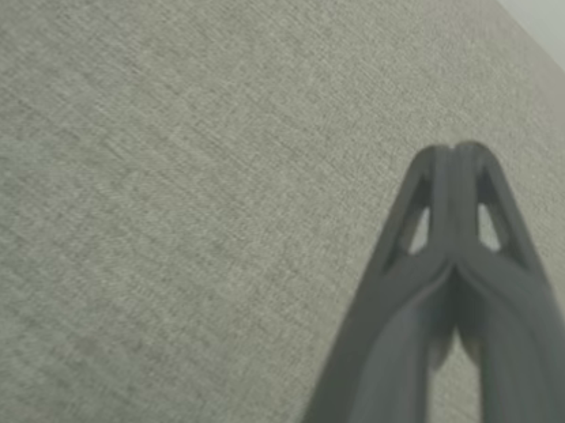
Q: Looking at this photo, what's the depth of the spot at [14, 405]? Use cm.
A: 17.3
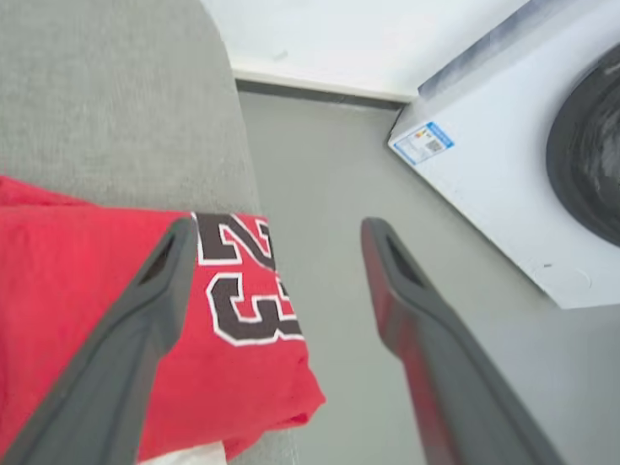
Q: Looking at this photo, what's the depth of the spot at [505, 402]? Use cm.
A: 6.8
